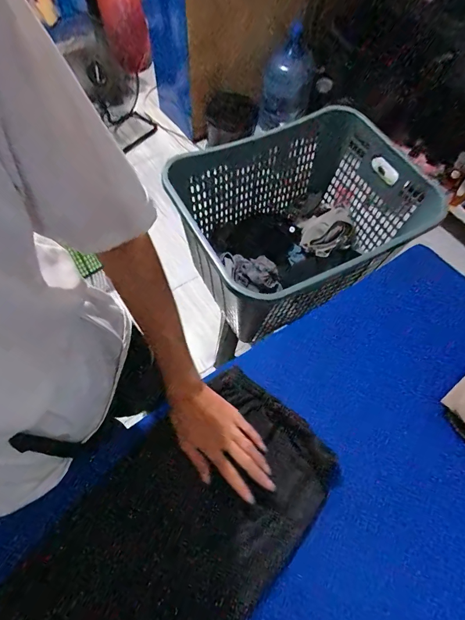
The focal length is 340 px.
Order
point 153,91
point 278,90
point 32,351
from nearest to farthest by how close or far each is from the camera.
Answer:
point 32,351 < point 278,90 < point 153,91

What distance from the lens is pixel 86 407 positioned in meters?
0.457

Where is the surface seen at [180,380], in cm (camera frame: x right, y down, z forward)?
(-7.2, 9.9, 46.5)

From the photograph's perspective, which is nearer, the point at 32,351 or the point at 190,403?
the point at 32,351

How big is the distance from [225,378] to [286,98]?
116.9cm

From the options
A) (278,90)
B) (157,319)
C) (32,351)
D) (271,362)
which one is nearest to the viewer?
(32,351)

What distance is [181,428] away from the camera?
0.468 m

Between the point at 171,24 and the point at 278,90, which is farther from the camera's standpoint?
the point at 171,24

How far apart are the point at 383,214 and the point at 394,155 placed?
0.492 feet

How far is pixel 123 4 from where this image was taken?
6.915 ft

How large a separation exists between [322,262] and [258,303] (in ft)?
0.769

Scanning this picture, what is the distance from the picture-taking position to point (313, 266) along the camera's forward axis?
0.996m

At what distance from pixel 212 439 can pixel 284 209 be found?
84.4cm

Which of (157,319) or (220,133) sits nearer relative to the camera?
(157,319)

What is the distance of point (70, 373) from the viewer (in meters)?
0.406

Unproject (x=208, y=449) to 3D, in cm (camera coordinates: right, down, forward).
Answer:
(-3.3, 19.4, 46.0)

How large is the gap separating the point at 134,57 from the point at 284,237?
6.294 ft

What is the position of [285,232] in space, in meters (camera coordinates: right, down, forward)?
(0.158, -0.230, 1.032)

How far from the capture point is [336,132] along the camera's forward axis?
36.54 inches

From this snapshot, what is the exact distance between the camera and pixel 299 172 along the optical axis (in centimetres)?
102.2

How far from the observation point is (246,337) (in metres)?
0.963

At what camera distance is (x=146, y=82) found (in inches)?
83.27

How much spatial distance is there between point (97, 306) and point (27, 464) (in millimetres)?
224
